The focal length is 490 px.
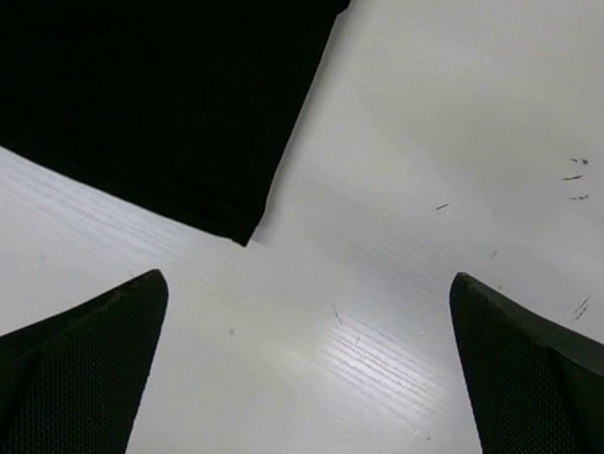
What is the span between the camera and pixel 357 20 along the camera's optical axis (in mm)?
272

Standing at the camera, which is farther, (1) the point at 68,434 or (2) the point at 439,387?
(2) the point at 439,387

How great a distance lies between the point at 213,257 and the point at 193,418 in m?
0.124

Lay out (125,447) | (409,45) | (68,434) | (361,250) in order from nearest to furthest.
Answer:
(68,434) < (125,447) < (409,45) < (361,250)

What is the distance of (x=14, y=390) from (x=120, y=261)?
0.253 m

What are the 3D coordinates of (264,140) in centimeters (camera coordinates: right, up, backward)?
(-2.2, 5.2, -29.1)

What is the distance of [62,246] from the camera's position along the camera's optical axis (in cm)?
32.2

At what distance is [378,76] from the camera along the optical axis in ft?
0.916

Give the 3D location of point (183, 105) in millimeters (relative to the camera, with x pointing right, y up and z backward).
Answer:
(-69, 71, -287)

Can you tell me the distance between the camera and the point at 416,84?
0.915 feet

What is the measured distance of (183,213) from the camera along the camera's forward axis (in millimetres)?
305

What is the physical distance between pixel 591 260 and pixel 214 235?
0.242m

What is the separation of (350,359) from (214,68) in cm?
20.6

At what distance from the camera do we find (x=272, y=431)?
0.350 meters

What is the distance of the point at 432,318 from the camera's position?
0.318m

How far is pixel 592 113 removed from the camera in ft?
0.905

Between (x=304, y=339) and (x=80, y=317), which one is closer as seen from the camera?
(x=80, y=317)

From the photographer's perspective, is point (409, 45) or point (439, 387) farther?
point (439, 387)

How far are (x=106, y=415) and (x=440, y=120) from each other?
0.238 m

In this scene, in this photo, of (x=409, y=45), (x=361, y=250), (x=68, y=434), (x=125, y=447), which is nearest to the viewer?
(x=68, y=434)

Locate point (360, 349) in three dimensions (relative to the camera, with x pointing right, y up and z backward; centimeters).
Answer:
(3.9, -8.3, -32.8)

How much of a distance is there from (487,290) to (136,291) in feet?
0.299

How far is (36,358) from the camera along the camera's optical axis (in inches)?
3.38
